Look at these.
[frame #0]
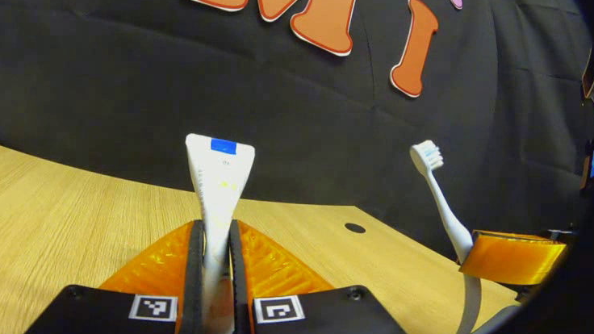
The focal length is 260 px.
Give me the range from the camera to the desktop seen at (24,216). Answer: approximately 18.8 centimetres
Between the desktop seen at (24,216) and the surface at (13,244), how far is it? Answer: approximately 6.8 centimetres
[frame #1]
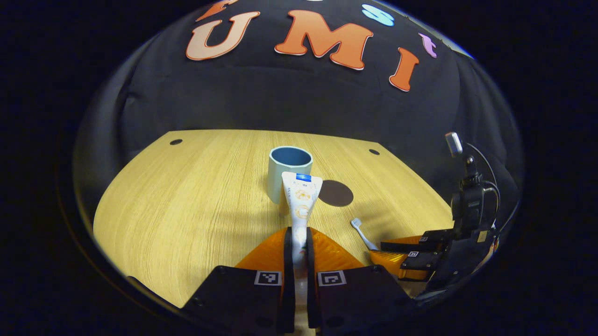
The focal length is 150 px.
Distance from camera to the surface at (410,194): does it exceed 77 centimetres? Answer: nope
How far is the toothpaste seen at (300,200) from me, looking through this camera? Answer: approximately 14.8 centimetres
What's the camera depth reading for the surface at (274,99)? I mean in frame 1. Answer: approximately 56.5 centimetres
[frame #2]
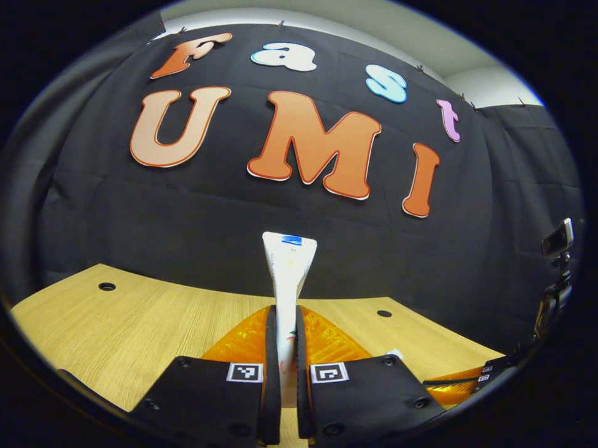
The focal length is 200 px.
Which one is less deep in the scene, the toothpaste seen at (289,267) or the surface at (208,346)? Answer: the toothpaste seen at (289,267)
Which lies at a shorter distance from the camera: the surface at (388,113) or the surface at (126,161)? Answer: the surface at (126,161)
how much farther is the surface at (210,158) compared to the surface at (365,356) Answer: approximately 44.7 centimetres
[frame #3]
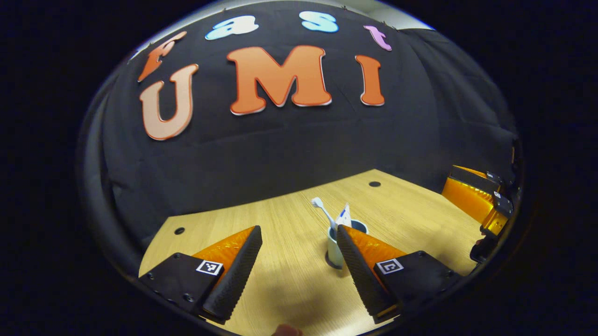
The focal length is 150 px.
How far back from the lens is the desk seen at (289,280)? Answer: approximately 26.3 centimetres
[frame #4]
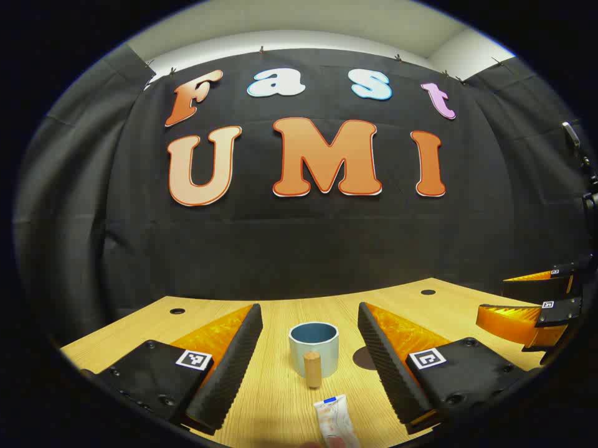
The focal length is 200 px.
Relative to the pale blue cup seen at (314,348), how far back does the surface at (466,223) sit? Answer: approximately 47.0 centimetres
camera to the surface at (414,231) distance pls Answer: approximately 71.7 centimetres
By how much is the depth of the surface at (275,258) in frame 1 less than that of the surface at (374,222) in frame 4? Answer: 63.4 centimetres
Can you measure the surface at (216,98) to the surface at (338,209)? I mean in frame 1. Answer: approximately 67.0 centimetres
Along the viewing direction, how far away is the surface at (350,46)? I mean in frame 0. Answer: approximately 56.0 centimetres
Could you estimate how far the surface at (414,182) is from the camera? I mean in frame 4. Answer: approximately 72.3 centimetres
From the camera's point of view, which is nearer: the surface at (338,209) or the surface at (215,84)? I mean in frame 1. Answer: the surface at (338,209)
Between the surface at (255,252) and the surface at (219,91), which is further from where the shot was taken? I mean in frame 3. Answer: the surface at (219,91)
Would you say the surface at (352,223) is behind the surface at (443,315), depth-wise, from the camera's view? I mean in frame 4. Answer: yep
